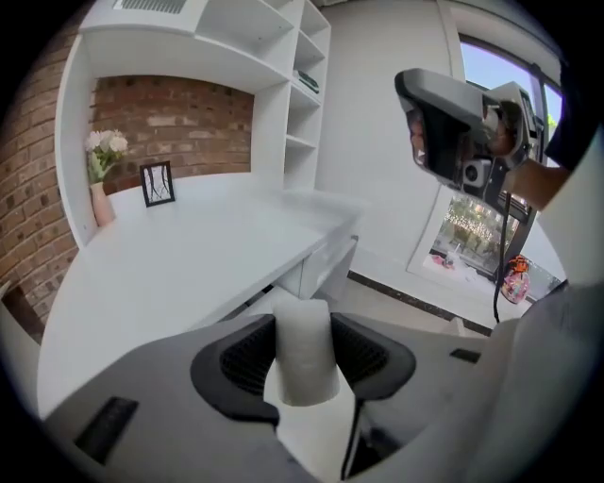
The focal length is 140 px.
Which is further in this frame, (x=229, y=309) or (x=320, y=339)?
(x=229, y=309)

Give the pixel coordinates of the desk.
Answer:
(189, 255)

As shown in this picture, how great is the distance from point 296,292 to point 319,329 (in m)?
0.172

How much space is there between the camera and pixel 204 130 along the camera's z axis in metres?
0.492

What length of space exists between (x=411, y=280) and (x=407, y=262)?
5.03 inches

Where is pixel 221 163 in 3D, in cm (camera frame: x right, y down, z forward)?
(-42.7, -40.3, 63.7)

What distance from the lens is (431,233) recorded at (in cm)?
62.2

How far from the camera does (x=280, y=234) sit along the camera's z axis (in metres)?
0.239

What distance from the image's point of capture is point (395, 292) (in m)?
0.823

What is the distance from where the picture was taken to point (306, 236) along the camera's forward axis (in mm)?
244

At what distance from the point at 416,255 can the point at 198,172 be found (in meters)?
1.247

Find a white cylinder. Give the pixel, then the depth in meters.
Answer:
(304, 351), 0.083 meters

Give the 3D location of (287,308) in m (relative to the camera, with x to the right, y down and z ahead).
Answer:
(-0.011, 0.050, 0.097)

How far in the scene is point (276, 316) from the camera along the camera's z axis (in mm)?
97

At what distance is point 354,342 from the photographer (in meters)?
0.071

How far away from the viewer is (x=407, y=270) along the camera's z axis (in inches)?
30.06

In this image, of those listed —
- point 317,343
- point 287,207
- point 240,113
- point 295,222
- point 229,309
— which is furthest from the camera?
point 240,113

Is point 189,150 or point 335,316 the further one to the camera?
point 189,150

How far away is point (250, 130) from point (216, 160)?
27.9 centimetres
